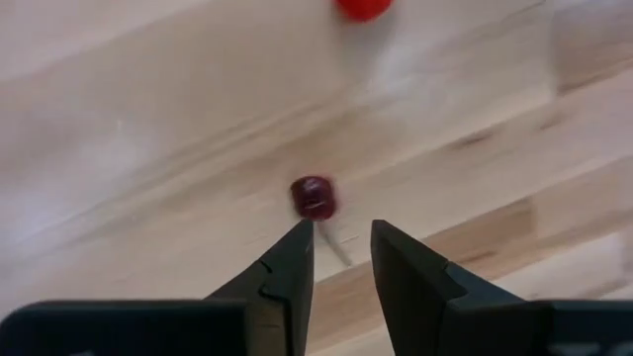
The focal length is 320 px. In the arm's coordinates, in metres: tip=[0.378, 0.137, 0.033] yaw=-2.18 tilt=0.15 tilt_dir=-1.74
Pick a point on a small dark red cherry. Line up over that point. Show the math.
Small dark red cherry: pixel (311, 188)
Where the gripper would land: (331, 203)
Gap right in the picture ≈ -0.009 m
Gap up in the picture ≈ 0.007 m
Picture right, in the arm's axes = (cos(yaw), sin(yaw)) = (cos(-2.18), sin(-2.18)) = (-0.572, -0.820)
Picture up, in the arm's axes = (-sin(yaw), cos(yaw)) = (0.820, -0.572)
Move = gap right × picture right + gap up × picture up = -0.009 × (-0.572, -0.820) + 0.007 × (0.820, -0.572) = (0.011, 0.003) m
Target = tip + move = (0.378, 0.137) + (0.011, 0.003) = (0.389, 0.140) m
Distance to move = √(0.011² + 0.003²) = 0.011 m
Lined up to begin with (within 0.02 m)? 0.011 < 0.02, so yes
